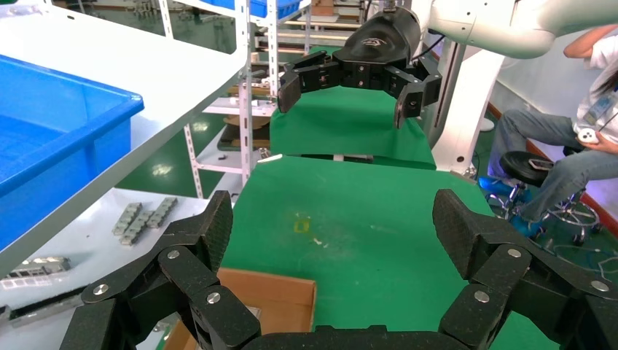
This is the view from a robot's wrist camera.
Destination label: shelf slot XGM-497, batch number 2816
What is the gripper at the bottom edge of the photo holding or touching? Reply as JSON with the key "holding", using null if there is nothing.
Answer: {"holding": null}
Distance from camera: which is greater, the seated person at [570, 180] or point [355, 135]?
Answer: The seated person at [570, 180]
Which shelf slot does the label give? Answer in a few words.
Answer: Shelf slot XGM-497
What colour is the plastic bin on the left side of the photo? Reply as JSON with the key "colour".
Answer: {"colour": "blue"}
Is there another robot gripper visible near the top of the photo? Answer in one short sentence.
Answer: Yes, another black gripper is visible near the top.
